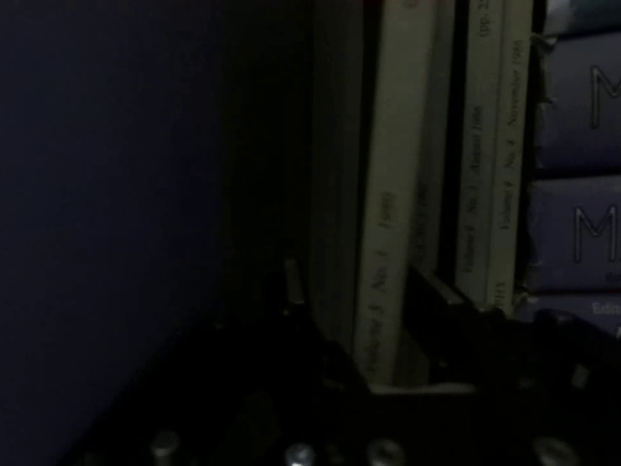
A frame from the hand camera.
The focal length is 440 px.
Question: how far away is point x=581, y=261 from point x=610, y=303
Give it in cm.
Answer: Approximately 1.8 cm.

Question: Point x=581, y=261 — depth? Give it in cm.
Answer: Point x=581, y=261 sits about 15.8 cm away.

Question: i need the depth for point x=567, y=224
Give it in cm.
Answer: I'd say 15.7 cm.

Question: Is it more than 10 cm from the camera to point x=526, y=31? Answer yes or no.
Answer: Yes

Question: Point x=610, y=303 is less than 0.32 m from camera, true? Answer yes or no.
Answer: Yes

